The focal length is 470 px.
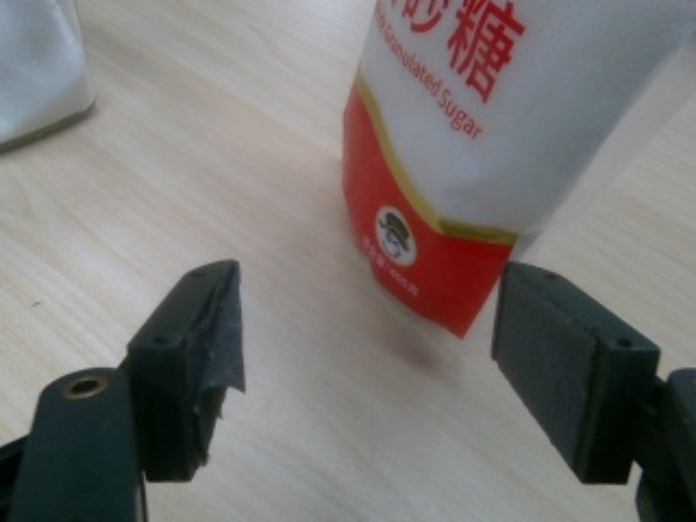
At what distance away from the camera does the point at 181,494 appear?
0.140 meters

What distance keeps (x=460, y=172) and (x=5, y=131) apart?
0.657 feet

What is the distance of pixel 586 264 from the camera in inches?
9.47

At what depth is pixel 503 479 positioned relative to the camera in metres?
0.166

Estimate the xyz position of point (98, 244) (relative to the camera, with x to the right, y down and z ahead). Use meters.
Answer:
(-0.103, -0.007, 0.189)

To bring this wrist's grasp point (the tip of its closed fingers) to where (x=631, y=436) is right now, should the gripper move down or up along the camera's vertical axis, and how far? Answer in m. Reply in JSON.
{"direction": "down", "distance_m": 0.020}

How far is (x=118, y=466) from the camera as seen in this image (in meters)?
0.050

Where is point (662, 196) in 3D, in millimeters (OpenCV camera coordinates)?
(188, -39, 291)

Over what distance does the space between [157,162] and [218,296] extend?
0.166m

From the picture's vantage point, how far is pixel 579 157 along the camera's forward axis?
0.111m

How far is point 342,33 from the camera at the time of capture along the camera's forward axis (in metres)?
0.341

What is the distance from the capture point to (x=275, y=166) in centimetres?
23.9

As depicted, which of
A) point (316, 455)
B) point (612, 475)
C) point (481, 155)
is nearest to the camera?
point (612, 475)

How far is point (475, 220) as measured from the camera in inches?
5.26

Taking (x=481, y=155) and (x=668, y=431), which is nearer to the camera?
(x=668, y=431)

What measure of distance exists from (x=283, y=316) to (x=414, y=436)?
0.066 metres

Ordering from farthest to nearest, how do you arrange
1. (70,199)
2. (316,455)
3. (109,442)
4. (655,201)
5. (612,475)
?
(655,201), (70,199), (316,455), (612,475), (109,442)

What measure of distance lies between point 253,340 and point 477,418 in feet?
0.290

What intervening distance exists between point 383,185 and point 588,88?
0.071 metres

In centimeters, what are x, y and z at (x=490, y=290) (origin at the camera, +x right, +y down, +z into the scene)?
(4.5, 0.9, 15.4)

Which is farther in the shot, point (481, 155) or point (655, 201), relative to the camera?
point (655, 201)

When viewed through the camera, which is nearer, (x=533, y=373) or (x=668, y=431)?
(x=668, y=431)

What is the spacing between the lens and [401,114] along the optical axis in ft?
0.480

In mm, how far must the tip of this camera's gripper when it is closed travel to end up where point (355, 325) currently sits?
81

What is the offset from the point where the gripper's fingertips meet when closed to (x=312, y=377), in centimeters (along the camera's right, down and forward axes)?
(-1.6, 3.6, 6.1)

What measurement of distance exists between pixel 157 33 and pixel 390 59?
0.711ft

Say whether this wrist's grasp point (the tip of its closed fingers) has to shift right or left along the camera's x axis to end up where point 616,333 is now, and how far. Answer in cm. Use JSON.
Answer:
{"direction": "right", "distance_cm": 3.8}
